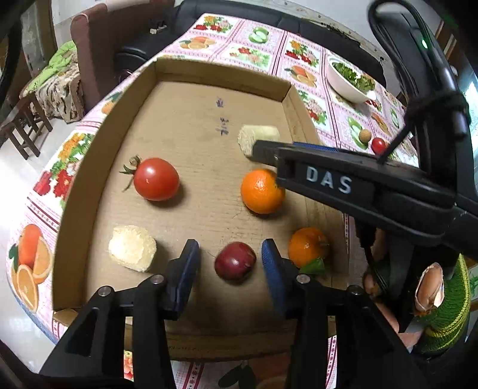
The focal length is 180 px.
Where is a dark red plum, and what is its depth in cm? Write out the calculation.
Position in the image: (235, 261)
Endpoints: (220, 251), (249, 273)
Size in pixels = √((249 - 220)² + (273 - 251)²) = 36 px
True size ≈ 2.5 cm
Distance from the camera = focal length × true size / size in pixels = 180 × 2.5 / 36 = 12.5 cm
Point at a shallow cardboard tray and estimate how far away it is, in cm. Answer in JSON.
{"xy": [191, 75], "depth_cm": 21.5}
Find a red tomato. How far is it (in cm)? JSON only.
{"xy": [156, 179], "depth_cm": 12.0}
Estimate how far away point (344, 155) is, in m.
0.06
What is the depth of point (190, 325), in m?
0.10
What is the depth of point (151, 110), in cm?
18.6
